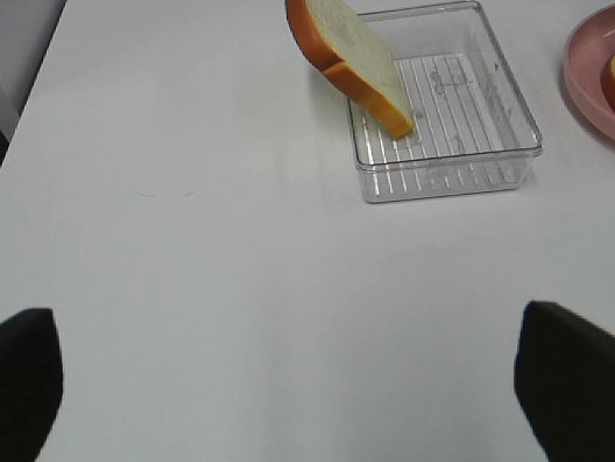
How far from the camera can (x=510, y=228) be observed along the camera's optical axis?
0.428 metres

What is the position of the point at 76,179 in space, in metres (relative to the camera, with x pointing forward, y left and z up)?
(0.488, 0.199, 0.045)

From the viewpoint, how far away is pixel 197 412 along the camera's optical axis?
0.362 meters

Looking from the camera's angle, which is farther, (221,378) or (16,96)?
(16,96)

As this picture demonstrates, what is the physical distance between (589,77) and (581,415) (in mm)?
479

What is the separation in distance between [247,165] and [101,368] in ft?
0.641

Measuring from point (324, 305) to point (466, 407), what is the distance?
10.8 cm

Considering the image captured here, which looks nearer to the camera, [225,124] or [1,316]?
[1,316]

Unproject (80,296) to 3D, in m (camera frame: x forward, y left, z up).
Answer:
(0.418, 0.164, -0.048)

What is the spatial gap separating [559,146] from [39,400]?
45.2 cm

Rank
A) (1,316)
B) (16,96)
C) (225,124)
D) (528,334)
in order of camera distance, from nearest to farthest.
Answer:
(528,334) < (1,316) < (225,124) < (16,96)

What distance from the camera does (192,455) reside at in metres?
0.348

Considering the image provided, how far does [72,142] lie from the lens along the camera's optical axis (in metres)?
0.514

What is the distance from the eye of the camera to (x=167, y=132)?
514 mm

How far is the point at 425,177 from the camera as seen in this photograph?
0.432 meters

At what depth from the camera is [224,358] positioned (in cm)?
38.2

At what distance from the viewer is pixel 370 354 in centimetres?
37.7

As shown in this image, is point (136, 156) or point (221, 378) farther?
point (136, 156)

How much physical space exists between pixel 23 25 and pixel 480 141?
1.548 feet

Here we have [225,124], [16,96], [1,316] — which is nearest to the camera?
[1,316]

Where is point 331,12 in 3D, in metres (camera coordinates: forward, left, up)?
(0.446, -0.019, 0.172)

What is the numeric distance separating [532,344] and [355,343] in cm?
26.9

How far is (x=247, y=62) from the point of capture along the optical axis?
566 millimetres
